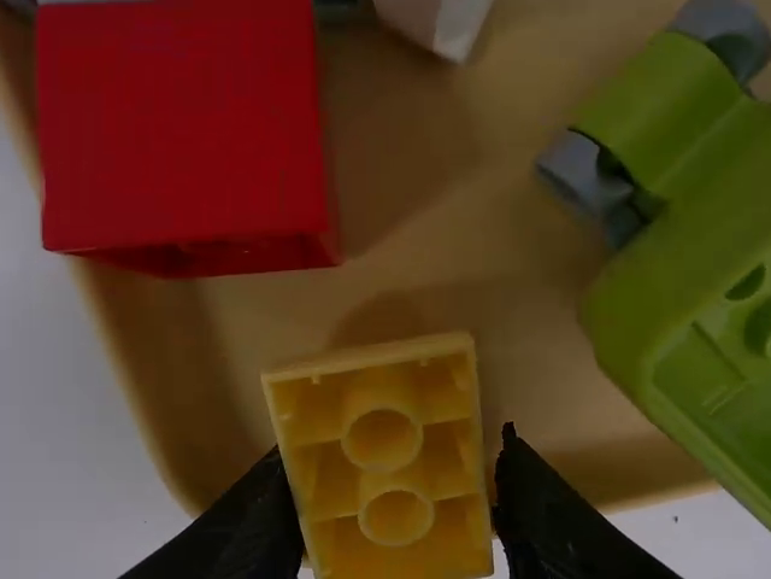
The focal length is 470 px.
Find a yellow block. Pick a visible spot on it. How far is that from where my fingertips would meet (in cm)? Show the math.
Where the fingertips would meet: at (398, 465), depth ~ 9.5 cm
Yellow block: at (315, 483), depth ~ 8.0 cm
Forward = object depth - fingertip depth = 8.0 - 9.5 = -1.5 cm
Right of the fingertips ~ -1.4 cm
Down from the fingertips ~ -0.2 cm
Total distance = sqrt(forward**2 + right**2 + down**2) = sqrt((-1.5)**2 + (-1.4)**2 + (-0.2)**2) = 2.1 cm
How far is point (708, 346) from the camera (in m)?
0.073
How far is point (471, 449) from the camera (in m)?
0.078
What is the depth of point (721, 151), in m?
0.065
